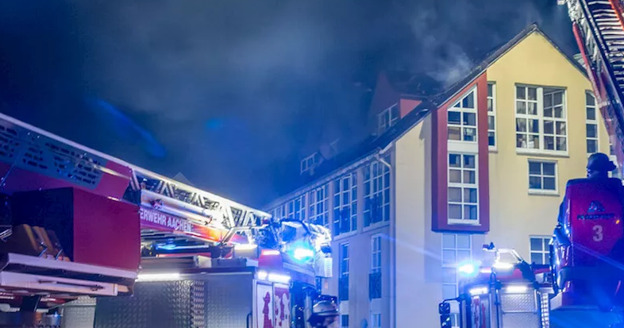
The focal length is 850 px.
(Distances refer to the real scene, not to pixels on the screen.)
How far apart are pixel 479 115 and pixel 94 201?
21.7 m

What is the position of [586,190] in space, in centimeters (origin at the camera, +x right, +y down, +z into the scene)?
(308, 29, 943)

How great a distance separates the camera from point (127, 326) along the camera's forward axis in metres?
9.25

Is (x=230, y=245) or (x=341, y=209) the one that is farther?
(x=341, y=209)

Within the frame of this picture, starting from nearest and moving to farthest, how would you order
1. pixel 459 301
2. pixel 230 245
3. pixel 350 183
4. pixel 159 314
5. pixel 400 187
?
pixel 159 314, pixel 230 245, pixel 459 301, pixel 400 187, pixel 350 183

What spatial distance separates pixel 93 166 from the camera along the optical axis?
780 centimetres

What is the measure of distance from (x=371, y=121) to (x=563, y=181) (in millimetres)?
8991

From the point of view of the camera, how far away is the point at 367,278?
94.5ft

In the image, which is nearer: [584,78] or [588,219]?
[588,219]

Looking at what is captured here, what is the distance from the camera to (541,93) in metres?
28.3

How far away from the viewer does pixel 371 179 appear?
2911 cm

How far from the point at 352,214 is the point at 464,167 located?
5.54 m

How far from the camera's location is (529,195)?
27459 mm

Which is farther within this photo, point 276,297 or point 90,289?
point 276,297

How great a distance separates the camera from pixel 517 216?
27.2 meters

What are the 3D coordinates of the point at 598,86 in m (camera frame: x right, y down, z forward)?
(4.37, -1.19, 12.82)

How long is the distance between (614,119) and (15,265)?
321 inches

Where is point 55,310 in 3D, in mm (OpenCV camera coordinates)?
(-2368, 1359, 8005)

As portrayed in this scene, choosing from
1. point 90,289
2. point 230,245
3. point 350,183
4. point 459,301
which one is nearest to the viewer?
point 90,289

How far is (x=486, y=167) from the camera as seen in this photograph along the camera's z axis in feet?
88.7

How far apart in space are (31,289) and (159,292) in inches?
118

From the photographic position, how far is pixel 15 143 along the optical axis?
262 inches

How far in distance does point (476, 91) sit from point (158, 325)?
64.9 feet
